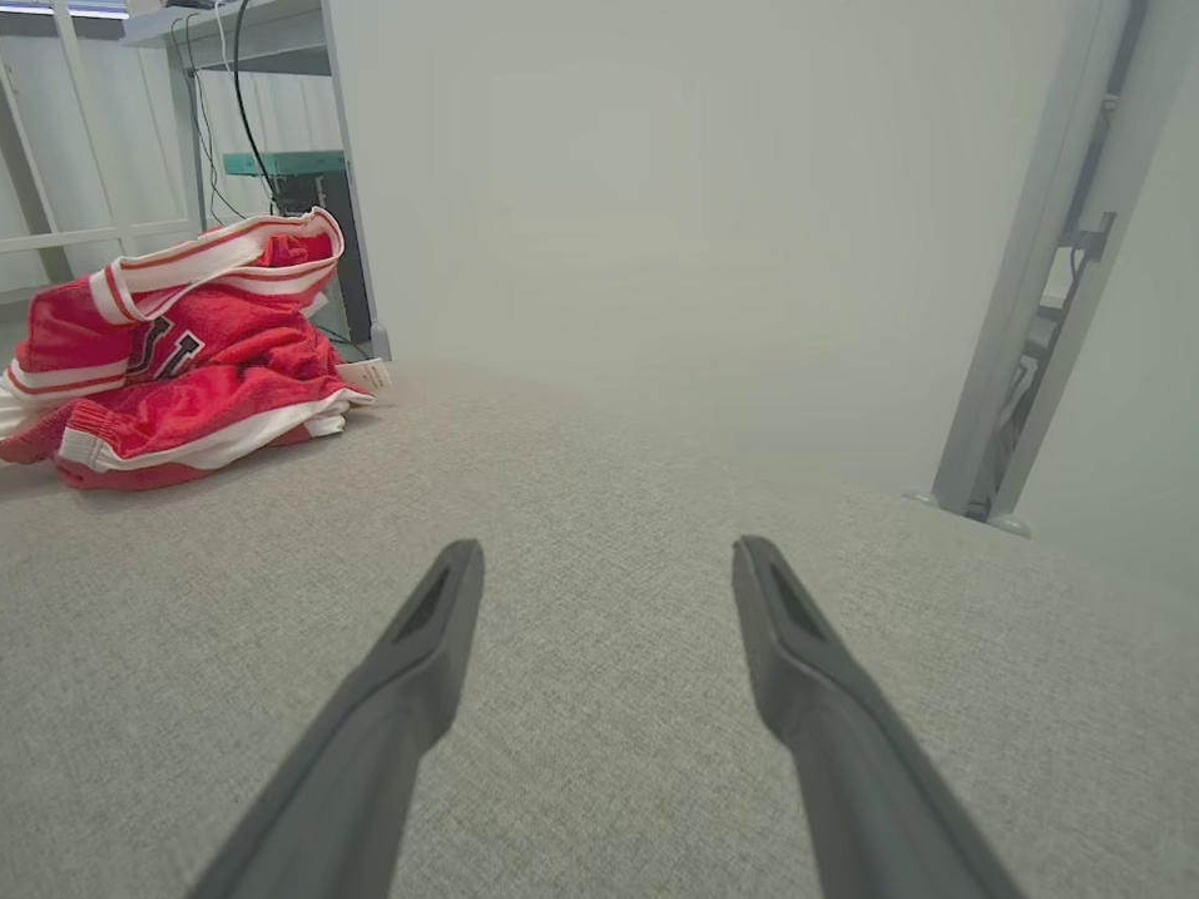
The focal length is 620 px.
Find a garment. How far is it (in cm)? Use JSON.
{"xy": [160, 356], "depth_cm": 35.1}
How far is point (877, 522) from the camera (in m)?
0.311
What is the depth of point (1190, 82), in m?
0.386
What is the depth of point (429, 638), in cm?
8.2
